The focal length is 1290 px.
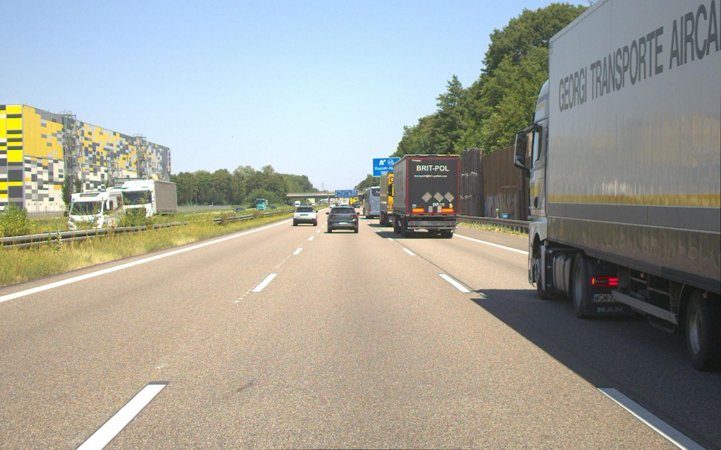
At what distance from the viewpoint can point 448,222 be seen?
2372 inches

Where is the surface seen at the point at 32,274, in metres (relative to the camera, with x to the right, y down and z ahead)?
(-6.70, 1.10, 26.49)

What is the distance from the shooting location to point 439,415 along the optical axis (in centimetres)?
932

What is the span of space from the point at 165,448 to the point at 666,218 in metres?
6.71

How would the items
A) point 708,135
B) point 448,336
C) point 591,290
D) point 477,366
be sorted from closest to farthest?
point 708,135 < point 477,366 < point 448,336 < point 591,290

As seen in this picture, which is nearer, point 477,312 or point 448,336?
point 448,336

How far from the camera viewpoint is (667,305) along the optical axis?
1316cm

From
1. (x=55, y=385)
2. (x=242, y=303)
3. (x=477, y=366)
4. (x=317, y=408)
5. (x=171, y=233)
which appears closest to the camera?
(x=317, y=408)

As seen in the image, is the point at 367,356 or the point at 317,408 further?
the point at 367,356

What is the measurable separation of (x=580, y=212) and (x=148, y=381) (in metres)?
8.60

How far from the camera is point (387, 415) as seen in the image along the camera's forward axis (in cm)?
928

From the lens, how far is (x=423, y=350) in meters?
13.4

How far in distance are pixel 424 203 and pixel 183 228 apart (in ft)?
39.6

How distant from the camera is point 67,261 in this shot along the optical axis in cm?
3063

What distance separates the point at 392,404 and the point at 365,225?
61878mm

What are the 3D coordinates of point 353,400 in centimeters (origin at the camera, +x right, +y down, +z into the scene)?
(-4, 140, 1006)

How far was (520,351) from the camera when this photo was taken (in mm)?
13258

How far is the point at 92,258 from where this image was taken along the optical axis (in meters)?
32.8

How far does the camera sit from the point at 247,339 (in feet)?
47.3

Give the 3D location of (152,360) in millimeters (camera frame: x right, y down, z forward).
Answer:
(-1983, 1339, 12398)

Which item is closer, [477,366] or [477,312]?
[477,366]

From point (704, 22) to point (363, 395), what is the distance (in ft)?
15.1

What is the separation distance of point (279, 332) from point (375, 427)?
21.3 feet
